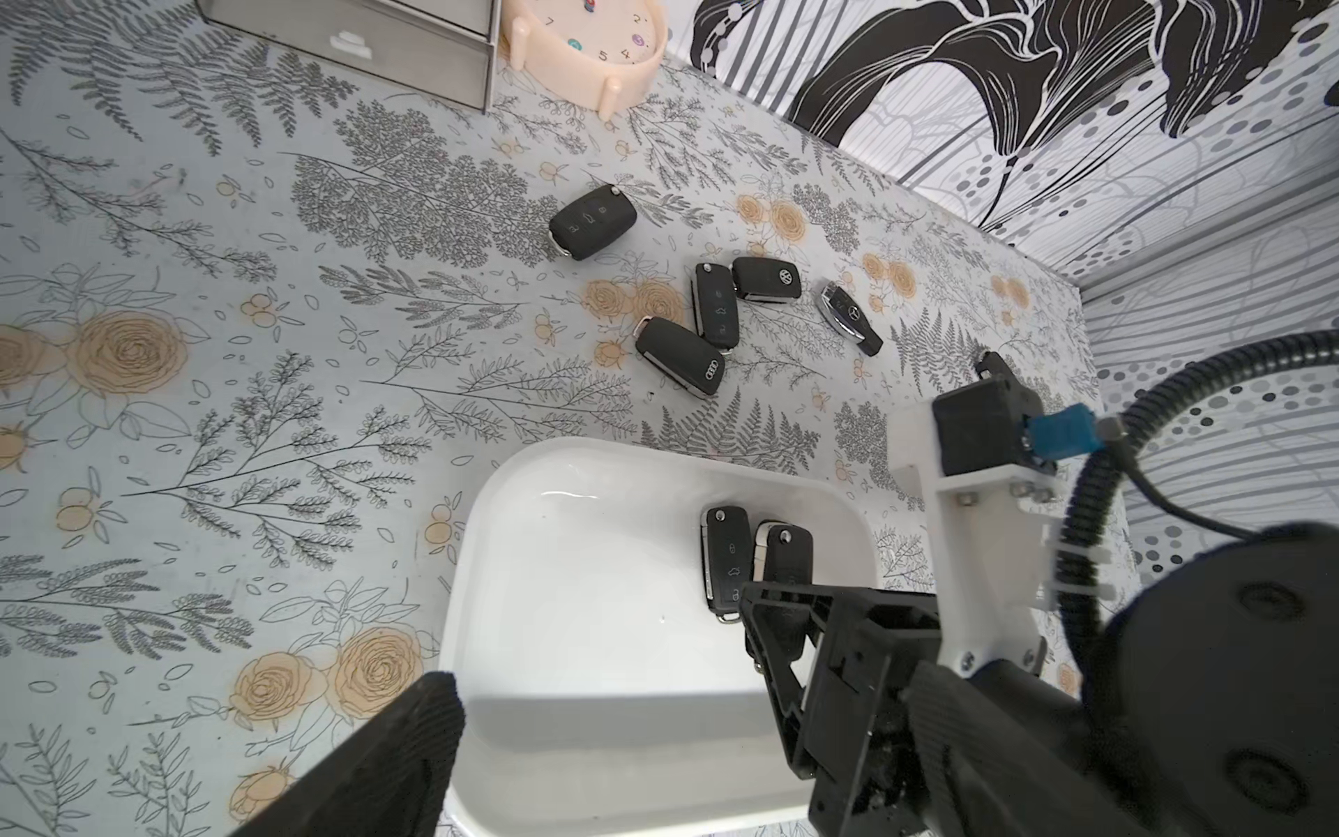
Which of the Audi fob @ (681, 354) and the table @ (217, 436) is the camera farther from?
Audi fob

Measure the table to the three-button fob @ (715, 304), straight line. I need it in m.
0.299

Camera-to-three-button fob @ (715, 304) range, in m?
0.359

For my lab report, what is the width of the lone fob @ (593, 220), in m?
0.036

What is the Euclidean distance between the Audi fob @ (681, 354) and the lone fob @ (593, 220), in m?
0.107

